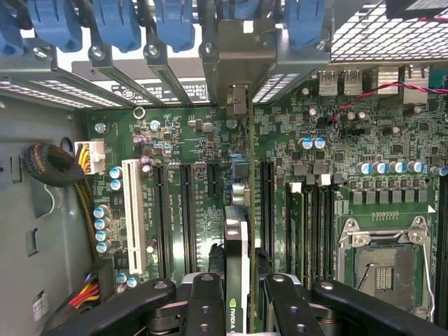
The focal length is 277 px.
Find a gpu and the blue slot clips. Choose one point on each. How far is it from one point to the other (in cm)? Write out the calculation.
Gpu: at (237, 273), depth ~ 12.9 cm
Blue slot clips: at (115, 21), depth ~ 8.6 cm
Offset in the image plane ~ 10.3 cm
Depth offset = 12.9 - 8.6 = 4.3 cm
Straight-line distance = sqrt(offset in the image plane**2 + depth offset**2) = sqrt(10.3**2 + 4.3**2) = 11.2 cm
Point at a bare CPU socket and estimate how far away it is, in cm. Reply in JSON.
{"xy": [385, 263], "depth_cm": 22.1}
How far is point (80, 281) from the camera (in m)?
0.201
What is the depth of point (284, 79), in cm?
12.6
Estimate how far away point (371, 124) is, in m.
0.212
